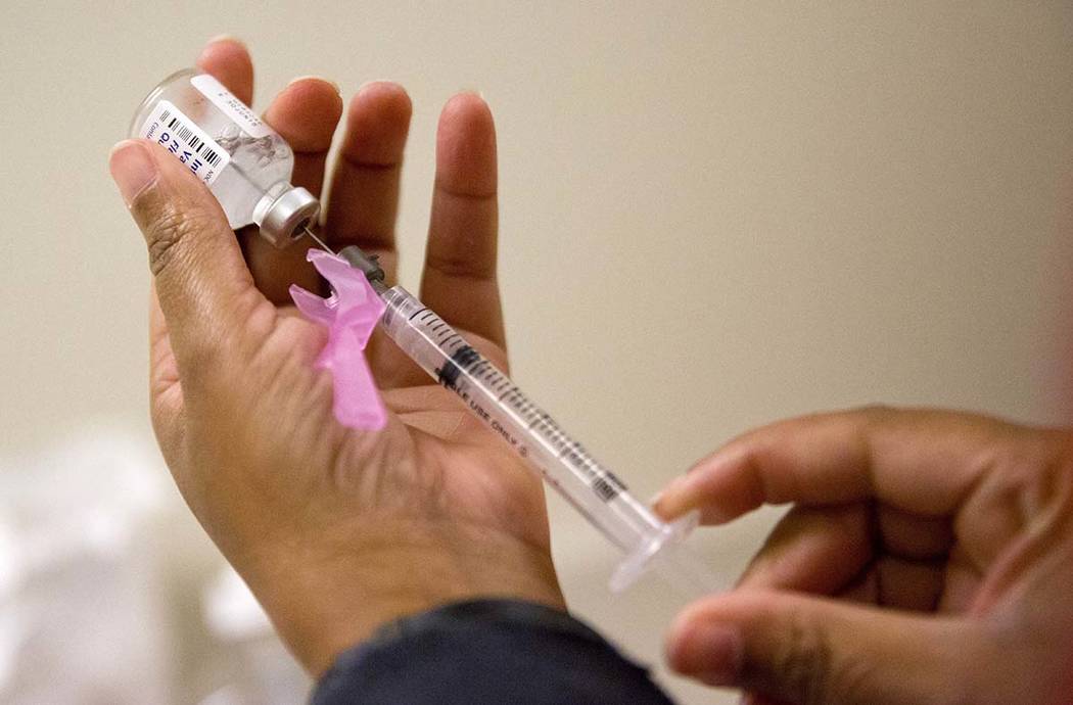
- I wonder which is bigger, the glass vial seen at x=229, y=152 or the syringe seen at x=535, y=439.
- The syringe
- How wide must the gripper open to fit around the glass vial seen at x=229, y=152?
- Roughly 0.8 in
- What's the distance between the syringe seen at x=535, y=439 and the glass vial seen at x=229, y=152?
- Roughly 3.9 in
